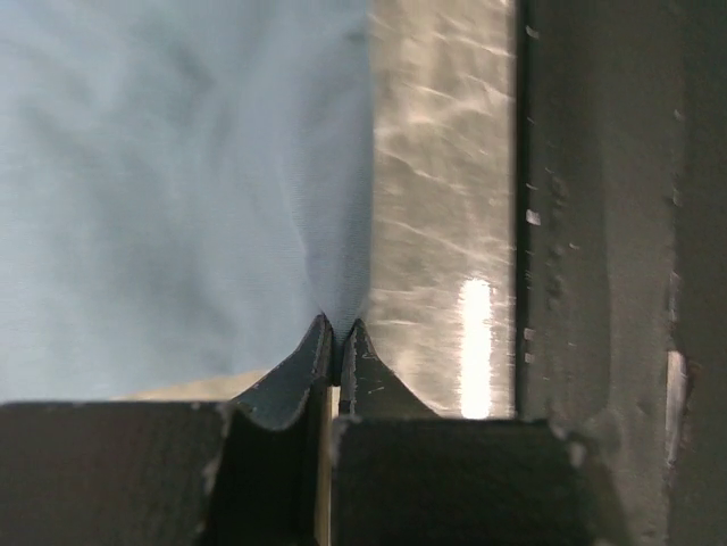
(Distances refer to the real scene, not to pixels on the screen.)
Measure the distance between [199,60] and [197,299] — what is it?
0.104 metres

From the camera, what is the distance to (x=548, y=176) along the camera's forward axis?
19.3 centimetres

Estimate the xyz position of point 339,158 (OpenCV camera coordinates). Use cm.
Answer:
(-1.0, -5.1, 19.5)

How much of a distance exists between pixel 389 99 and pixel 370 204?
4.7 cm

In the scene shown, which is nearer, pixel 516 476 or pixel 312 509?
pixel 516 476

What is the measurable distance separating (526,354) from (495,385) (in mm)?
20

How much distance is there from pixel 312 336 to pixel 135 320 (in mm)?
118

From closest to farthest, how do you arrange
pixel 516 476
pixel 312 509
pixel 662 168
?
pixel 516 476 → pixel 312 509 → pixel 662 168

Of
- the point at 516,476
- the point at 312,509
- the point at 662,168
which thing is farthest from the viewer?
the point at 662,168

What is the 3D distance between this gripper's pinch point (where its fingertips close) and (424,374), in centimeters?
7.3

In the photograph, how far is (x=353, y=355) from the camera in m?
0.106

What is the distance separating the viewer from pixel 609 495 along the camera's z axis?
0.031 metres

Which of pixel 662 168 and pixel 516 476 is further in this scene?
pixel 662 168

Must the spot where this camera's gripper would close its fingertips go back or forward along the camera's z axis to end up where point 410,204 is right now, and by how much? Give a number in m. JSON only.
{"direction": "forward", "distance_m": 0.051}

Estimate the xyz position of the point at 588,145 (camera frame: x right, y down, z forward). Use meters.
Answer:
(0.098, -0.056, 0.190)

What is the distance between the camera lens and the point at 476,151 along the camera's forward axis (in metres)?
0.196

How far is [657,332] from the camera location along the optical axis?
195mm

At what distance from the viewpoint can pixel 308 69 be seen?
18.8 centimetres

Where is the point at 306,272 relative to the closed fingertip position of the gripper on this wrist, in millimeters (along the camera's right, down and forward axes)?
(-19, -19, 48)

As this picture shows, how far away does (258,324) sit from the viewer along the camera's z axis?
201 millimetres

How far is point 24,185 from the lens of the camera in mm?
193

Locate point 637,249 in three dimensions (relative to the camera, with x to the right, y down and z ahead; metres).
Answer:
(0.121, -0.011, 0.192)

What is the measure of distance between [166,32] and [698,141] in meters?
0.230

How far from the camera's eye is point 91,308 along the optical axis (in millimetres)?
199

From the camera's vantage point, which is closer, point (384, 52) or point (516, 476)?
point (516, 476)

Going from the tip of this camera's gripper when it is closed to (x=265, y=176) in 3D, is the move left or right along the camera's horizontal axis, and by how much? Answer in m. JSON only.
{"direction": "left", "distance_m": 0.036}

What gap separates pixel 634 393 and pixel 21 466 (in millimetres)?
226
